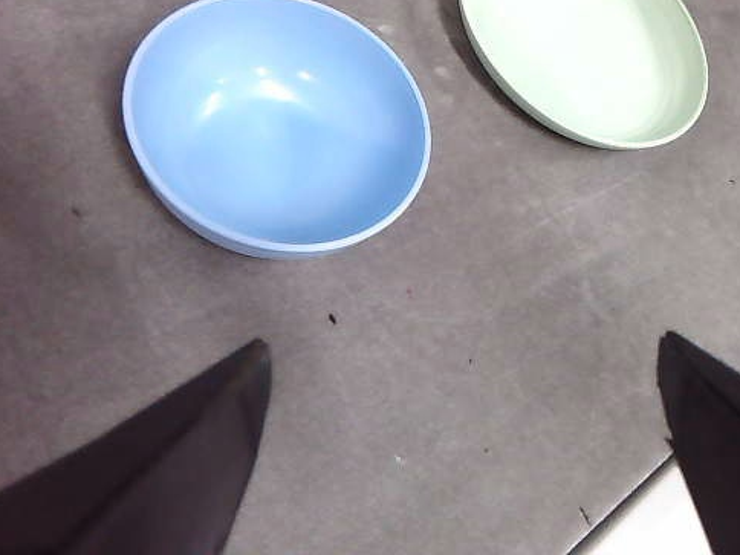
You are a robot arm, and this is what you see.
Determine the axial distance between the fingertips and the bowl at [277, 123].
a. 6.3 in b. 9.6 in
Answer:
b
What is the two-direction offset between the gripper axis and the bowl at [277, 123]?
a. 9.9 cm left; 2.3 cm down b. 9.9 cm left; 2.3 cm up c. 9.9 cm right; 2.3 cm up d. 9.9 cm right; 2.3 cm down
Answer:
a
